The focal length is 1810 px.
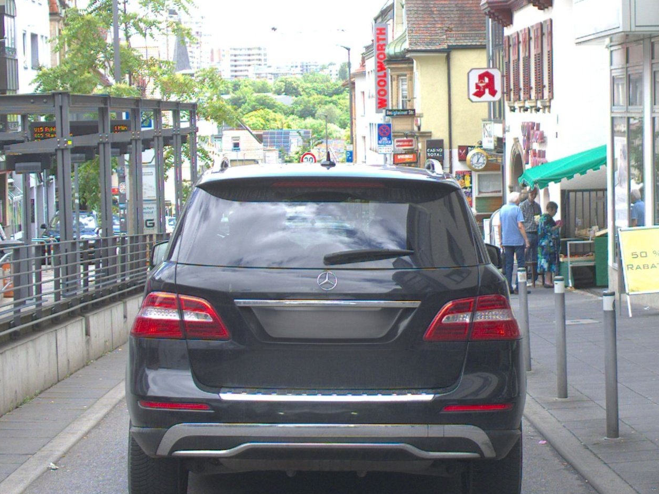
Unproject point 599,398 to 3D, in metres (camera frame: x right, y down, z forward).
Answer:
(2.12, 1.18, 14.18)

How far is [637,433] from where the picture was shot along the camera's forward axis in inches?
470

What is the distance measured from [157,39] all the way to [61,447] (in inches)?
988

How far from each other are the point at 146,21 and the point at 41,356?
2268 centimetres

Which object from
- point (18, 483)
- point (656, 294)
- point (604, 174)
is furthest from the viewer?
point (604, 174)

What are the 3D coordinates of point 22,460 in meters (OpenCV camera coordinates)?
(-1.84, 1.27, 10.88)

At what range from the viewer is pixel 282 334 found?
8.06 meters

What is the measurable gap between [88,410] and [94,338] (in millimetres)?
3081

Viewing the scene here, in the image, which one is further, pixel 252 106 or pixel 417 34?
pixel 417 34

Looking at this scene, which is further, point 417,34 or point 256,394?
point 417,34

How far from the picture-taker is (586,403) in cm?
1376

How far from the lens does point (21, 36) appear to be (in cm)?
6426

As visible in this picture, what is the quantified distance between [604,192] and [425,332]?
86.3 feet

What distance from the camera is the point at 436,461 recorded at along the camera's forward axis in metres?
8.01

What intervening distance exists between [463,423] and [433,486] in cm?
96

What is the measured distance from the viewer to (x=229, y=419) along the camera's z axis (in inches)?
314

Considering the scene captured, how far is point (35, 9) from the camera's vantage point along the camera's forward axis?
73390mm

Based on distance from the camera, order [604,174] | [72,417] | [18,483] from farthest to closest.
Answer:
[604,174] → [72,417] → [18,483]

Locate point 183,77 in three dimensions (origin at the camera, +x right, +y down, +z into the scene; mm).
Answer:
(-2803, -3228, 34695)

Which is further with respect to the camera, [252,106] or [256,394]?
[252,106]

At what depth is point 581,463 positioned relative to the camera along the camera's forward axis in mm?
10944

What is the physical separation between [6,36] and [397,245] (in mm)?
57532

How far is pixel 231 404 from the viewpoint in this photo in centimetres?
800
